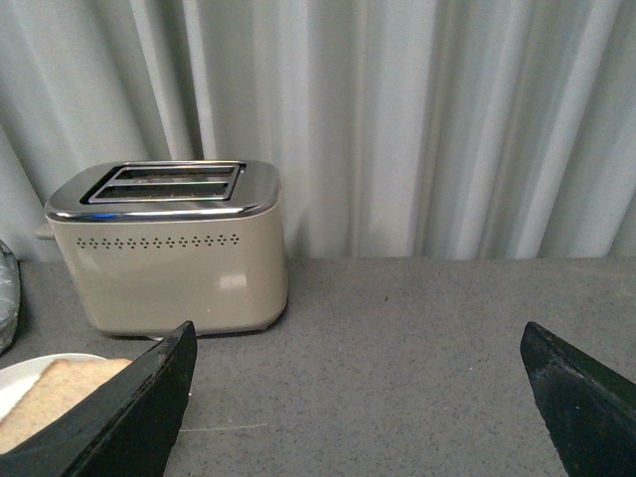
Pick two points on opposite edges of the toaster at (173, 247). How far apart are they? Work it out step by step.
True span ≈ 23.7 cm
Edge pixels: (61, 251), (282, 245)
Span in the image = √((282 - 61)² + (251 - 245)²) = 221 px
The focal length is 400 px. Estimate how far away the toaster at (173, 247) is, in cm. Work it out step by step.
Depth = focal length × true span / span in the image = 400 × 23.7 / 221 = 42.9 cm
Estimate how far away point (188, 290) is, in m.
0.445
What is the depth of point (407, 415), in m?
0.394
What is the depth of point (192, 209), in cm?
39.9
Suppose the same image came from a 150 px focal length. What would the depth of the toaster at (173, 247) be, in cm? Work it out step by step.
Depth = focal length × true span / span in the image = 150 × 23.7 / 221 = 16.1 cm
